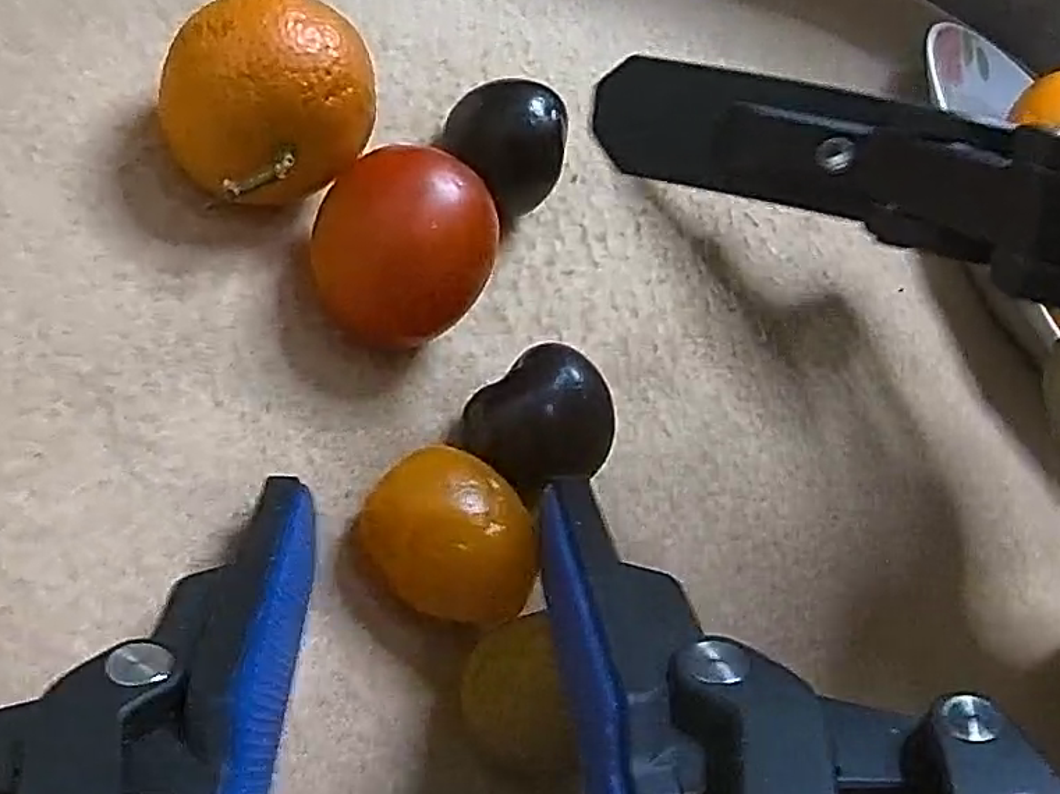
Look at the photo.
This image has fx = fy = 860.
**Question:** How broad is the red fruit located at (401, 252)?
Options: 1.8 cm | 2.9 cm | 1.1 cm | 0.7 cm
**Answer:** 2.9 cm

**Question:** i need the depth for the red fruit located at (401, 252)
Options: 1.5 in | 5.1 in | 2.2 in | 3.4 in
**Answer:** 5.1 in

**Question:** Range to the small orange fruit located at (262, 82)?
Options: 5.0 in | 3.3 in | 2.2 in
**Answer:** 5.0 in

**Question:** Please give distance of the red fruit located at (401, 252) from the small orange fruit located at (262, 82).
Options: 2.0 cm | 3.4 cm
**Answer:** 3.4 cm

